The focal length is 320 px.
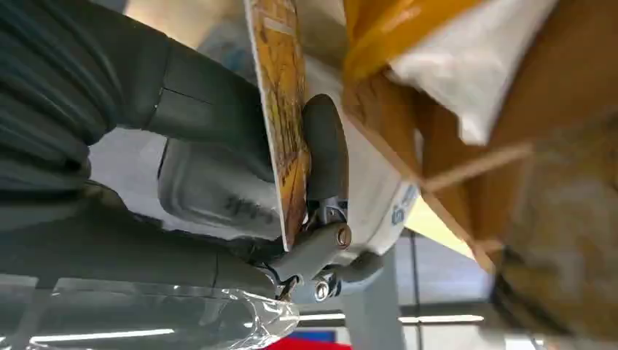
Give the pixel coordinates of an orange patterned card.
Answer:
(280, 109)

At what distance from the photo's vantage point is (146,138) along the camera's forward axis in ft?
5.192

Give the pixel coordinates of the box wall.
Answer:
(554, 87)
